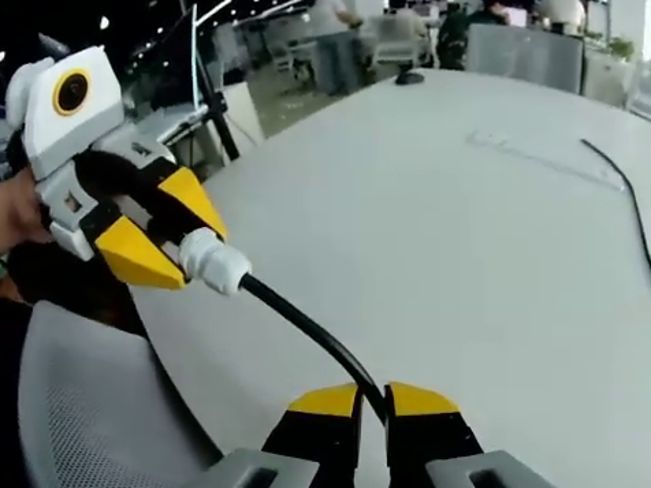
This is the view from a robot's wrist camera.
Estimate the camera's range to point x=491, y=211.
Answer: 31.7 centimetres.
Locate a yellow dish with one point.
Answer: No yellow dish in this image.
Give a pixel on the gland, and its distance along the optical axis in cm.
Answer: x=214, y=264, 11.0 centimetres
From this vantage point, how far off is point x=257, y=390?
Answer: 23.6 centimetres.
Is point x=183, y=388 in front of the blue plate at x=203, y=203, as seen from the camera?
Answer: Not in this picture.
